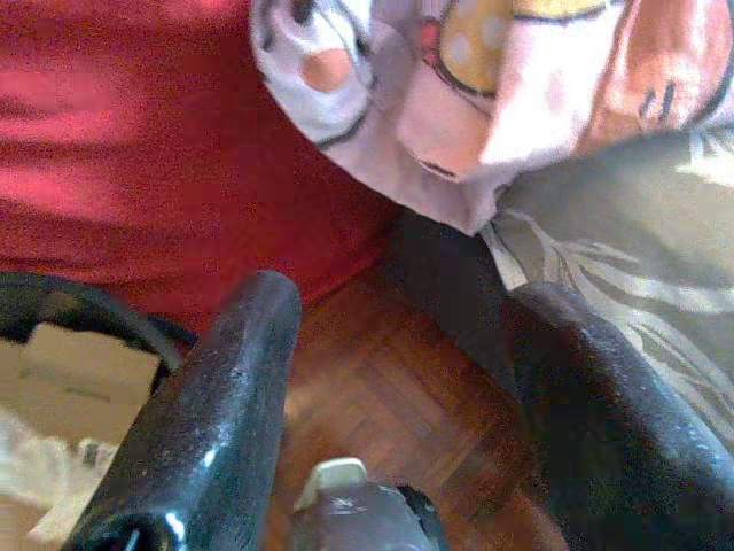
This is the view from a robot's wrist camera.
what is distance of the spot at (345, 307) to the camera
63.1cm
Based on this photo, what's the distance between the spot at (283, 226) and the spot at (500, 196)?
19.0cm
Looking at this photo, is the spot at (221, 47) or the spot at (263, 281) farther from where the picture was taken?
the spot at (221, 47)
